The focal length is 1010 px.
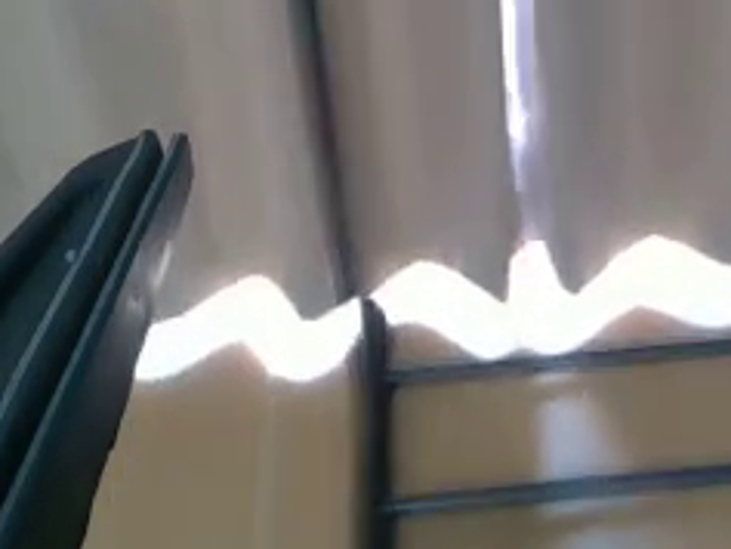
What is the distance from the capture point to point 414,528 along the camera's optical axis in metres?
0.932

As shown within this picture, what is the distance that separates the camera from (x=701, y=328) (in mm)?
1058

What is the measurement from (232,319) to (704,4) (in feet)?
1.983

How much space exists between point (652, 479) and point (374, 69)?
0.470 meters

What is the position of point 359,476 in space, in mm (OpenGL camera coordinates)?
(-4, -184, -956)

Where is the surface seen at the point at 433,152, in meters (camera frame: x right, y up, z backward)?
(0.069, 0.126, -1.011)

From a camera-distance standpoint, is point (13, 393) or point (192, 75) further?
point (192, 75)

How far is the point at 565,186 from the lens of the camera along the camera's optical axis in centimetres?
100.1

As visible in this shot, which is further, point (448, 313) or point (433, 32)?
point (448, 313)

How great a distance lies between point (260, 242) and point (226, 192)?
2.49 inches

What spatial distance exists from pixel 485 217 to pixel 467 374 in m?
0.165

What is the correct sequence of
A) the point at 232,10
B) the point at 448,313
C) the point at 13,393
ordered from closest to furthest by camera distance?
the point at 13,393, the point at 232,10, the point at 448,313

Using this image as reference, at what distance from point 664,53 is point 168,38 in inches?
18.44

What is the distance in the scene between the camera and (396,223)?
109.4 cm

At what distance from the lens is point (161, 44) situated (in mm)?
949

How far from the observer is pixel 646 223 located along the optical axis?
42.07 inches

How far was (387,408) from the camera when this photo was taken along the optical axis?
103.5cm

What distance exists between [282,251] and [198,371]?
0.166m

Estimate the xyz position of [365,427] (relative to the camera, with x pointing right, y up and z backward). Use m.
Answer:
(0.002, -0.143, -0.985)

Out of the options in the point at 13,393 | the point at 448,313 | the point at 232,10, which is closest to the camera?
the point at 13,393

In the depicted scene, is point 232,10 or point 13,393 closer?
point 13,393

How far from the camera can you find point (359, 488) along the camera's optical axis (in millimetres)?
943

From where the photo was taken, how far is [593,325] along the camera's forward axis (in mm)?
1080
